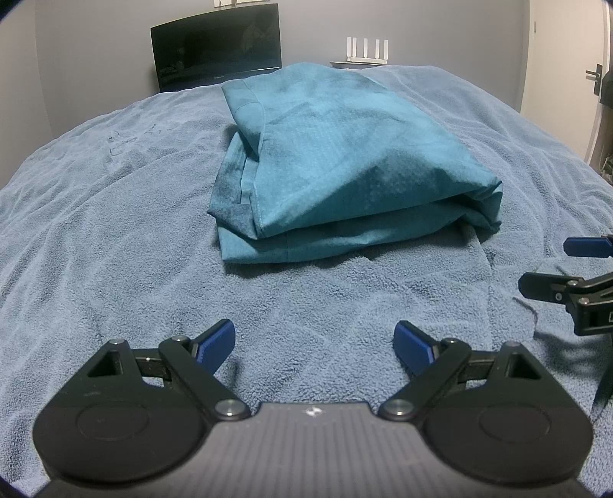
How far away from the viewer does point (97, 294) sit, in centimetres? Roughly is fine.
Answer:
Close to 20cm.
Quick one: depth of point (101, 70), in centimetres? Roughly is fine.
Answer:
I'd estimate 137cm.
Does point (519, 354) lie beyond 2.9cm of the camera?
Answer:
Yes
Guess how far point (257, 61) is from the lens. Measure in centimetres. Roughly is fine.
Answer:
About 148cm from the camera.
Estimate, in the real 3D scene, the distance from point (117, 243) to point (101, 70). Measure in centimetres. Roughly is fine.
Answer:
I get 224cm.
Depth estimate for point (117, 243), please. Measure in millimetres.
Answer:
247mm.
